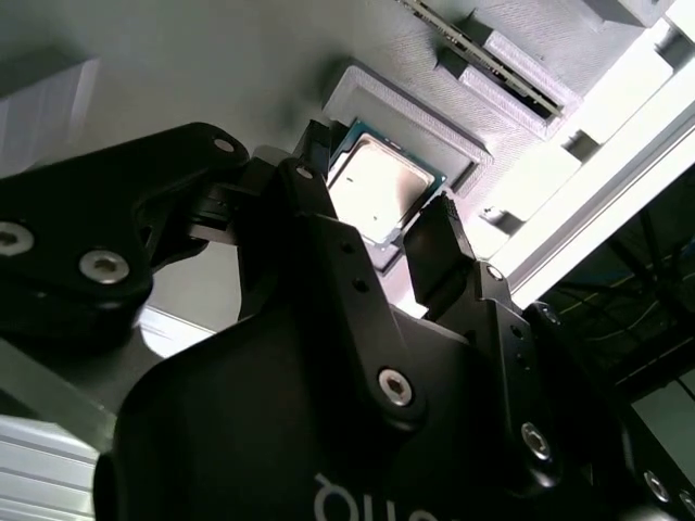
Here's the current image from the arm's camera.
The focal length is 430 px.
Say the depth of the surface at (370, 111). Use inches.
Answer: About 5.5 inches
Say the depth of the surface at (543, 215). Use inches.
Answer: About 7.1 inches
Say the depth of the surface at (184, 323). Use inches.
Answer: About 8.4 inches
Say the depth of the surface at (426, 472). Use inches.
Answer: About 2.7 inches
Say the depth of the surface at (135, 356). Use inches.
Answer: About 2.7 inches
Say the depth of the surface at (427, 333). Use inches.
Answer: About 3.7 inches
